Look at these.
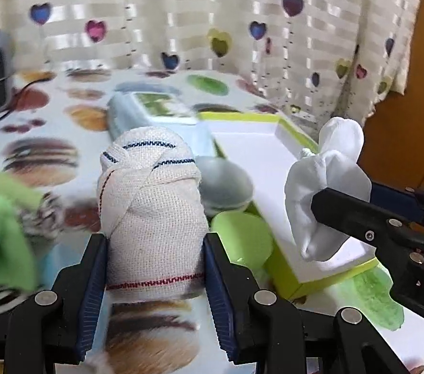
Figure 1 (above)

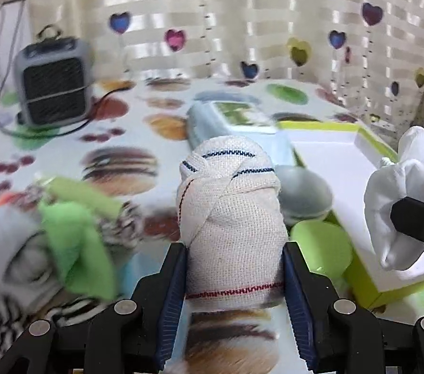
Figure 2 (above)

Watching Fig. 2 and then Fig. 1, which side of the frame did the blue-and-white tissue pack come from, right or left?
right
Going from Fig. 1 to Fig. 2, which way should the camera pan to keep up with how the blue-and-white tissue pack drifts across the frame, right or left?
right
